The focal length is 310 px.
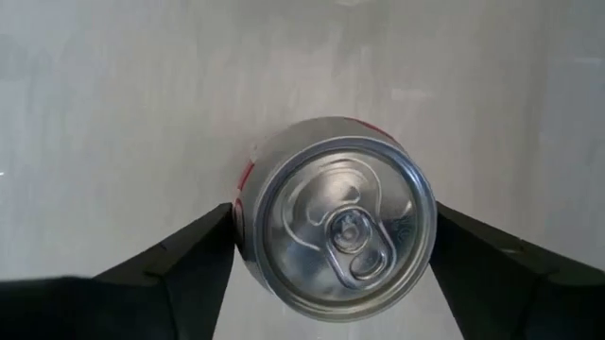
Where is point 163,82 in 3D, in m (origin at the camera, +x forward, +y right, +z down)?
(0.198, -0.090, -0.057)

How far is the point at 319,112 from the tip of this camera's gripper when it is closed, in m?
0.118

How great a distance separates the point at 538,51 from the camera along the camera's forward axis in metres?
0.231

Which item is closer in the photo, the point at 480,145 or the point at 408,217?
the point at 408,217

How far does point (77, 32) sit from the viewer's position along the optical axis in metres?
0.190

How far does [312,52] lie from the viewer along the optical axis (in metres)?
0.210

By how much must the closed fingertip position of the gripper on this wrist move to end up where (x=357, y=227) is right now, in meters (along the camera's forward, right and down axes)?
(-0.016, 0.007, -0.001)

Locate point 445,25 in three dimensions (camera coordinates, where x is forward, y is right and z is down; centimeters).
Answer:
(22.1, 10.4, -10.5)

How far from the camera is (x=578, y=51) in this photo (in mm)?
235

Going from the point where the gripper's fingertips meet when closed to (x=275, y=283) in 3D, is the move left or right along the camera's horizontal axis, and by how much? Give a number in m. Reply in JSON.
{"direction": "left", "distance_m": 0.018}

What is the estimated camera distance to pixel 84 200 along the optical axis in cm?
19.6

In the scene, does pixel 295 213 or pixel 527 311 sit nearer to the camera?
pixel 527 311

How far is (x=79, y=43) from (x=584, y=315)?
255mm

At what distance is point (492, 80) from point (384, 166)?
0.190 meters

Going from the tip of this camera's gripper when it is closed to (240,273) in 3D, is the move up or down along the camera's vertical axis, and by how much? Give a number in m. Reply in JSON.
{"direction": "down", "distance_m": 0.053}

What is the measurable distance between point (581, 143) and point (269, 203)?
0.907 feet

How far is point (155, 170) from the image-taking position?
0.658 feet

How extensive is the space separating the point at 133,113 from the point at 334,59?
0.137 m

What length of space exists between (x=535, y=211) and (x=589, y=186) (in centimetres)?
5.1

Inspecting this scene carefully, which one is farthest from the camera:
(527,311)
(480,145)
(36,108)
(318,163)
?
(480,145)

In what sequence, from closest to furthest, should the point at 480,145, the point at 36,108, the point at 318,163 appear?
the point at 318,163 → the point at 36,108 → the point at 480,145

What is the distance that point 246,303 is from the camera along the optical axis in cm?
21.2

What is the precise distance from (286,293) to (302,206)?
2.7 centimetres

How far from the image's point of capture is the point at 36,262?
194 mm

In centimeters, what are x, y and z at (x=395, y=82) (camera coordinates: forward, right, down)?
(21.8, 6.7, -6.2)

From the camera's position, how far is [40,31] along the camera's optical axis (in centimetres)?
18.8

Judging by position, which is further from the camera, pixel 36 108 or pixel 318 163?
pixel 36 108
